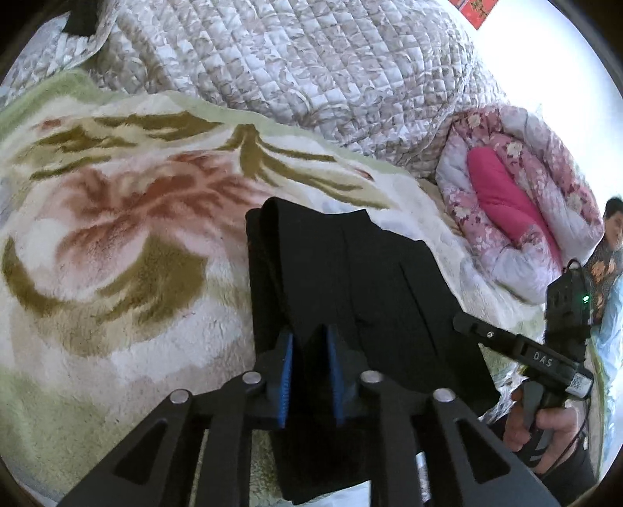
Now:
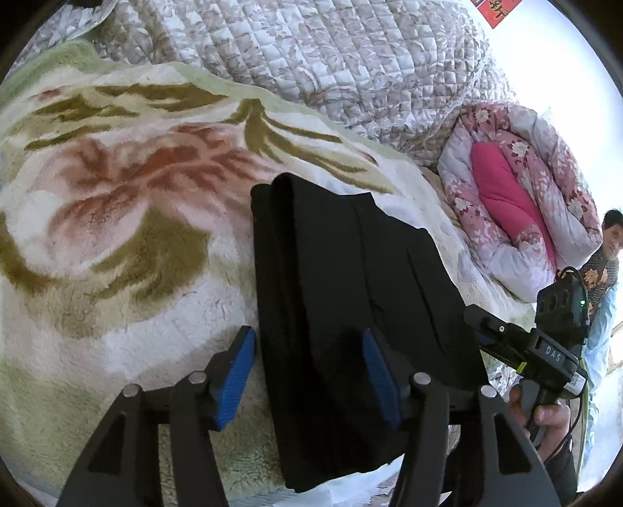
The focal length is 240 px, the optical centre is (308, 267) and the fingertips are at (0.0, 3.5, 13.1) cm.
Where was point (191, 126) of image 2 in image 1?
[188, 154]
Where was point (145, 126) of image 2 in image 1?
[144, 156]
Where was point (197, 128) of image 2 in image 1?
[194, 157]
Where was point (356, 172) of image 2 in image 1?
[351, 189]
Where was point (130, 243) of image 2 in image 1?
[133, 268]
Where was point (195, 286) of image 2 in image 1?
[194, 308]
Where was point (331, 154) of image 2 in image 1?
[325, 174]
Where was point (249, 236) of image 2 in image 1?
[245, 259]
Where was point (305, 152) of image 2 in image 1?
[300, 174]
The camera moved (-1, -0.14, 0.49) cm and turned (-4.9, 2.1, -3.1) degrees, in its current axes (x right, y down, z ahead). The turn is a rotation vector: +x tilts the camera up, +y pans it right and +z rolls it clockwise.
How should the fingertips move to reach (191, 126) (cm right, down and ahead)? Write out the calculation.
In image 1: (188, 154)
Lens distortion: too large to triangulate
Depth by eye: about 19.8 cm
Right of the camera: about -12.3 cm
Down from the camera: about -14.9 cm
From the fingertips = (right, down, depth) - fingertips = (-12.3, -14.9, 19.8) - (0.0, 3.5, 13.1) = (-12.3, -18.4, 6.7) cm
Between the fingers? no
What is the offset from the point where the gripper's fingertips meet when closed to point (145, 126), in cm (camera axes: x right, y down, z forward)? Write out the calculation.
In image 1: (144, 156)
Lens distortion: too large to triangulate
Depth by eye: about 17.0 cm
Right of the camera: about -16.5 cm
Down from the camera: about -14.3 cm
From the fingertips = (right, down, depth) - fingertips = (-16.5, -14.3, 17.0) - (0.0, 3.5, 13.1) = (-16.5, -17.8, 3.9) cm
Between the fingers? no
